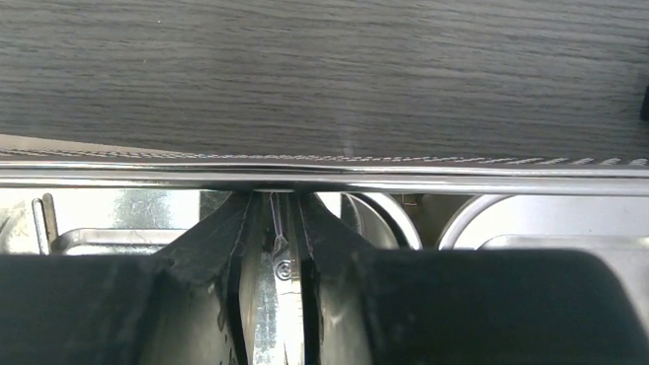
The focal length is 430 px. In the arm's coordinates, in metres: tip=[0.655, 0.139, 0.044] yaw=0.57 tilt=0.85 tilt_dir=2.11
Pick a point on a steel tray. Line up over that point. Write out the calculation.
Steel tray: at (579, 223)
Spot straight below the gripper: (273, 178)
Gap right in the image ≈ 0.117 m
Gap up in the image ≈ -0.016 m
Image right, in the arm's axes = (cos(yaw), sin(yaw)) = (cos(0.57), sin(0.57)) = (0.842, 0.540)
Image up, in the arm's axes = (-sin(yaw), cos(yaw)) = (-0.540, 0.842)
Move = gap right × image right + gap up × image up = 0.117 × (0.842, 0.540) + (-0.016) × (-0.540, 0.842) = (0.107, 0.050) m
New position = tip + move = (0.655, 0.139) + (0.107, 0.050) = (0.762, 0.189) m
Length of the move = √(0.107² + 0.050²) = 0.118 m
Lined up before moving (within 0.02 m)? 0.118 ≥ 0.02, so no
